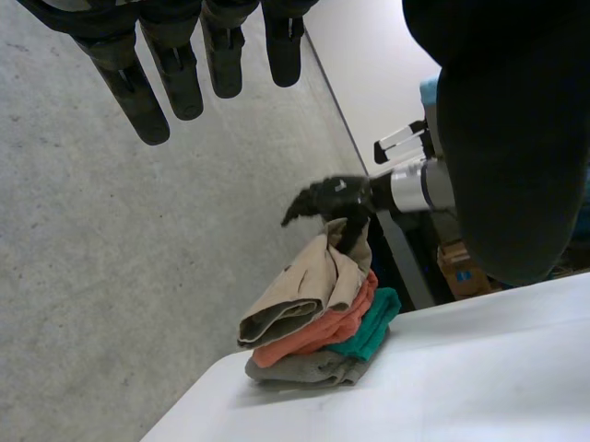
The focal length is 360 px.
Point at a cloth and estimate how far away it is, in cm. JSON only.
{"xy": [336, 326], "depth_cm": 54.1}
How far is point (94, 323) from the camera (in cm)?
68.0
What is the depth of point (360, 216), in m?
0.538
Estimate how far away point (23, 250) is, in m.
0.619
